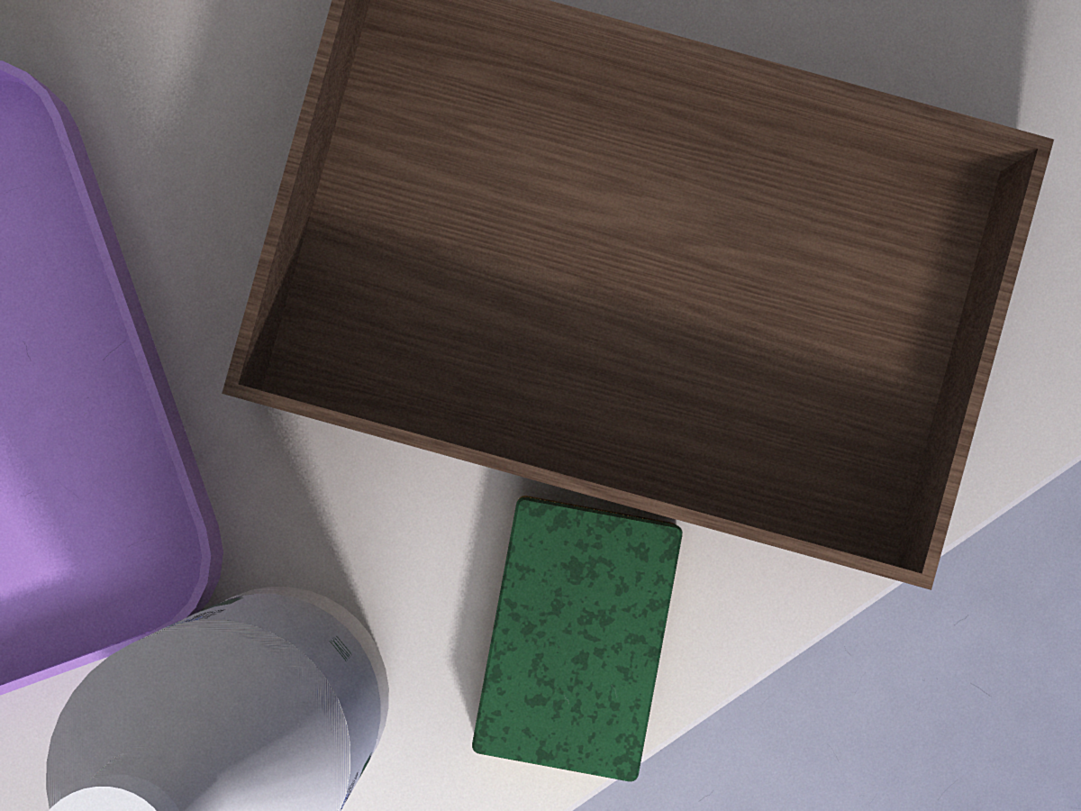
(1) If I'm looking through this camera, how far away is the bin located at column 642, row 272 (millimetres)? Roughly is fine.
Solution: 753
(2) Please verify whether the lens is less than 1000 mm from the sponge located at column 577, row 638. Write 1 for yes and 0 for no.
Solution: 1
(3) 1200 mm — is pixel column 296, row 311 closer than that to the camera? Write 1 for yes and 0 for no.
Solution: 1
